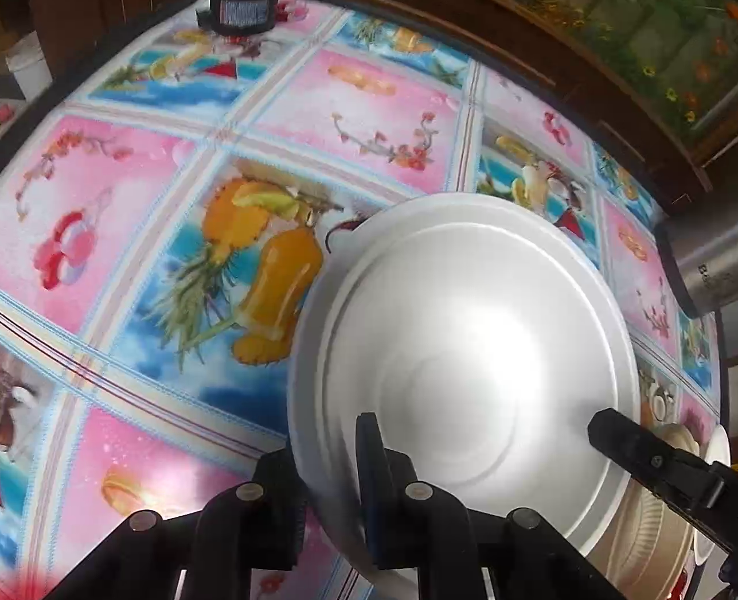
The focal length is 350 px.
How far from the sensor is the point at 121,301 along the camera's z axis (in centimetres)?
13.1

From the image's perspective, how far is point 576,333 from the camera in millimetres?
143

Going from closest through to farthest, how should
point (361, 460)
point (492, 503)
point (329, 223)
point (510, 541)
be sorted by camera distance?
1. point (510, 541)
2. point (361, 460)
3. point (492, 503)
4. point (329, 223)

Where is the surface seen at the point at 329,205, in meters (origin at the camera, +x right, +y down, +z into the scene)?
(-0.020, -0.050, 0.180)

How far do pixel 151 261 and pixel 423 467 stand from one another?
0.506 feet

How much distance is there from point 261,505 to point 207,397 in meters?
0.074

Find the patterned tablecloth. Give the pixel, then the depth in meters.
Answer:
[132,214], 0.147 meters

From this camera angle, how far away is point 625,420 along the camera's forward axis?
11.4cm

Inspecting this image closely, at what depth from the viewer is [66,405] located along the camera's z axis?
10.7cm

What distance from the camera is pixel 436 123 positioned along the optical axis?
9.21 inches

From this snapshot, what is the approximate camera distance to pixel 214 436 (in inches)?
4.92

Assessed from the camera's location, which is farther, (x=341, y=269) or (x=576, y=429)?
(x=576, y=429)

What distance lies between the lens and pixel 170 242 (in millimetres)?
148

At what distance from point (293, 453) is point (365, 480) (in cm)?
2.1

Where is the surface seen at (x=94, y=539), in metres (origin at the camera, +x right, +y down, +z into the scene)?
(-0.115, 0.101, 0.090)

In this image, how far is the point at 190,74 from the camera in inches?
7.60

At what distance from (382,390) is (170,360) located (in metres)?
0.090

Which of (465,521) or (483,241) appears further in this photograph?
(483,241)

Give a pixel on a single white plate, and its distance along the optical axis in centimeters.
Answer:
(464, 357), 15.4 centimeters
